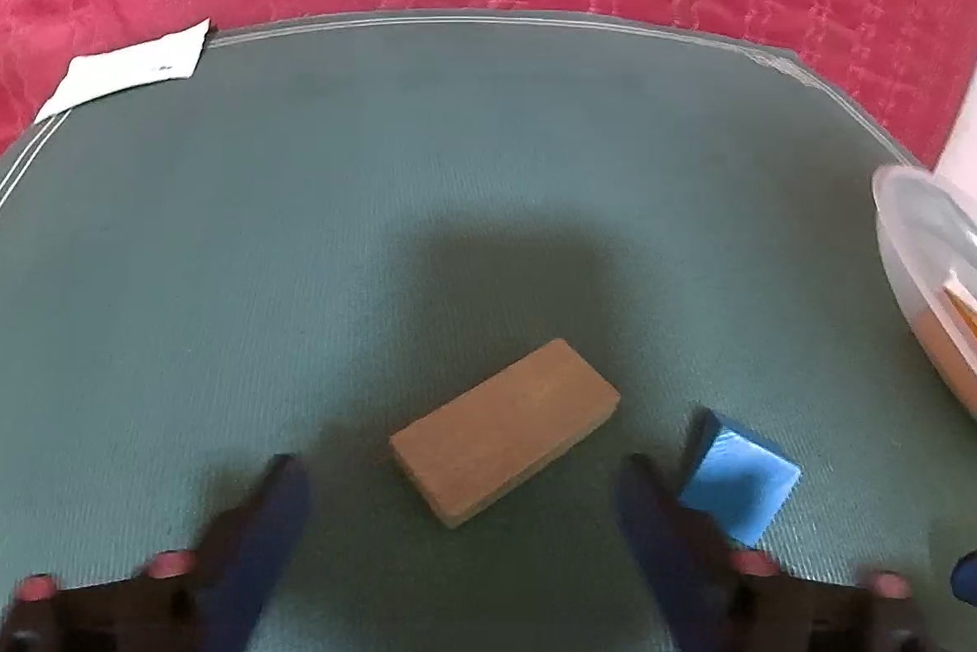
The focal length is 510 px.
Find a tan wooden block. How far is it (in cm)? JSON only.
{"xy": [504, 431], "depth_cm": 12.8}
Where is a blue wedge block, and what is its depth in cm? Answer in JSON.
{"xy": [739, 474], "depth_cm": 12.6}
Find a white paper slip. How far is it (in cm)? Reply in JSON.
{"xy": [127, 72], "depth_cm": 30.3}
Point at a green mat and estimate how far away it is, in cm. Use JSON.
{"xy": [378, 205], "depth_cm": 20.8}
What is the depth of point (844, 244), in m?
0.22
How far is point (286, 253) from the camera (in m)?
0.19
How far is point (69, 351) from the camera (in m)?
0.15
